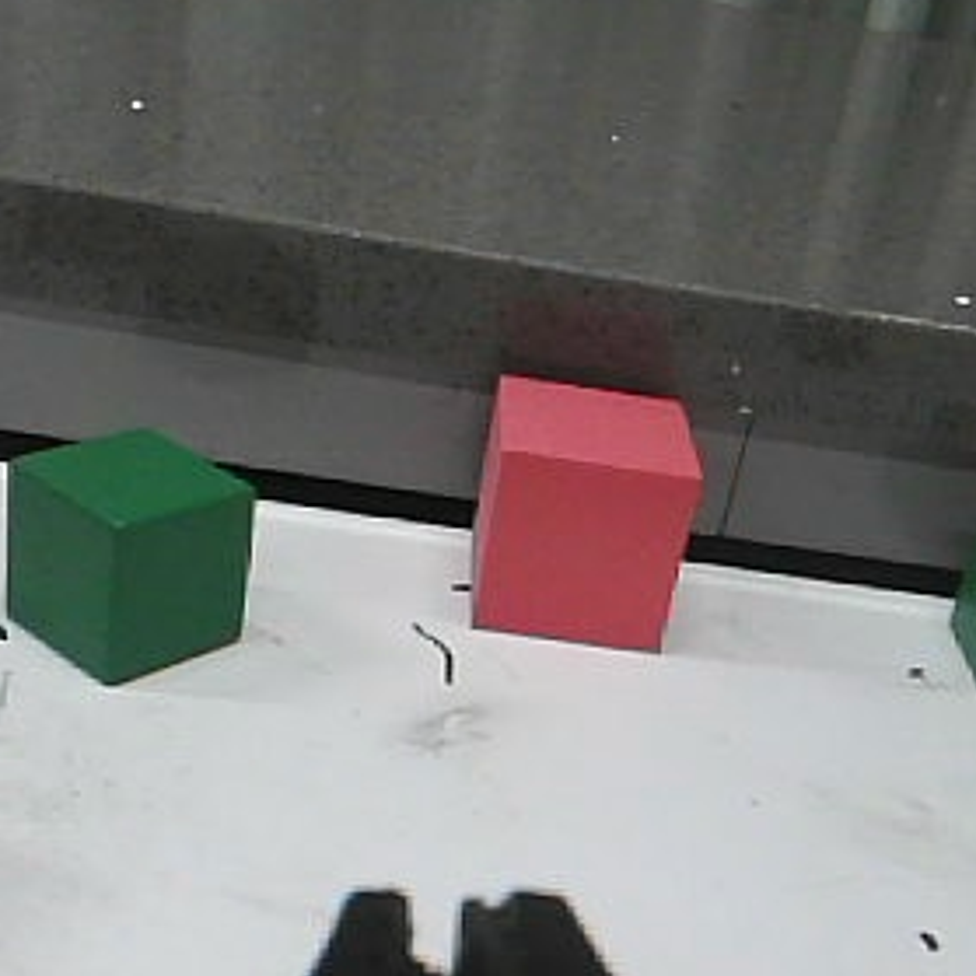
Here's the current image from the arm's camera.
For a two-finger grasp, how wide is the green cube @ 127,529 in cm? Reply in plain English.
About 6.4 centimeters.
